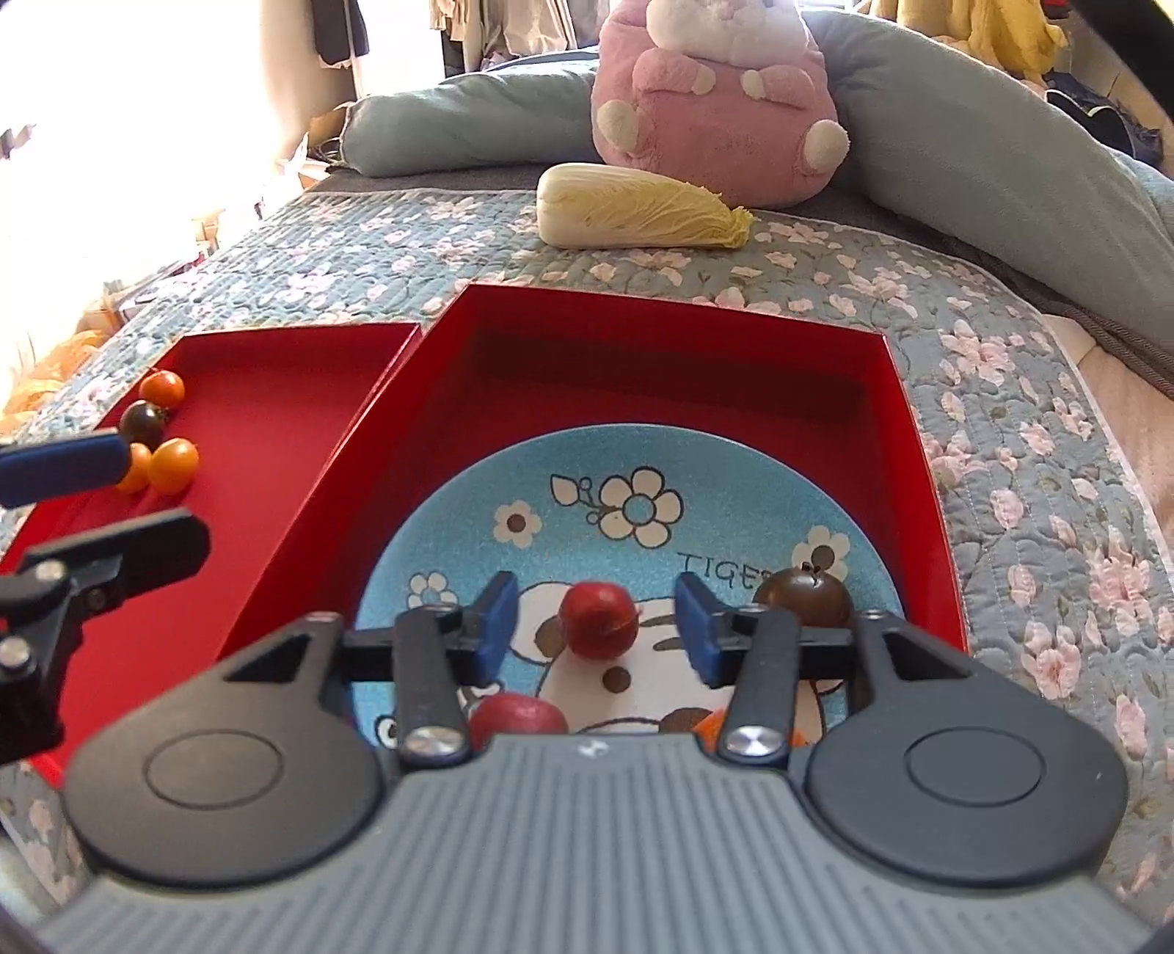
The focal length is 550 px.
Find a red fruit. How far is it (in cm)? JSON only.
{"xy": [599, 617], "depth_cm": 17.4}
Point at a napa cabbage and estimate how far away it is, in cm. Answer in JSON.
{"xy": [639, 206], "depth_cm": 45.2}
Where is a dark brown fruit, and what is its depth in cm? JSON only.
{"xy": [804, 595], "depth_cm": 18.2}
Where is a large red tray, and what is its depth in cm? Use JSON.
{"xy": [661, 368], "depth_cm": 30.2}
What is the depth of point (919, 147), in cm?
50.7
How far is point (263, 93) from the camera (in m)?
1.400
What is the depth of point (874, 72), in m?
0.524
